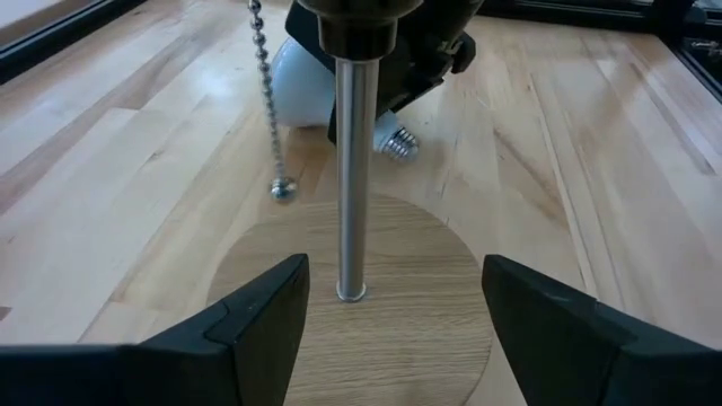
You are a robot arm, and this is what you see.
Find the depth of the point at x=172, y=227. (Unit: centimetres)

~24.5 cm.

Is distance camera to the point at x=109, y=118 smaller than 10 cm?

No.

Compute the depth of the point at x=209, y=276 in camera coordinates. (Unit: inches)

~8.7 in.

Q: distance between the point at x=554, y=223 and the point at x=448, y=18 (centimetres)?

~15.9 cm.

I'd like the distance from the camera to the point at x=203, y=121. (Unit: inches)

~12.9 in.

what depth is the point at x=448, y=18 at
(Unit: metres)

~0.217 m.

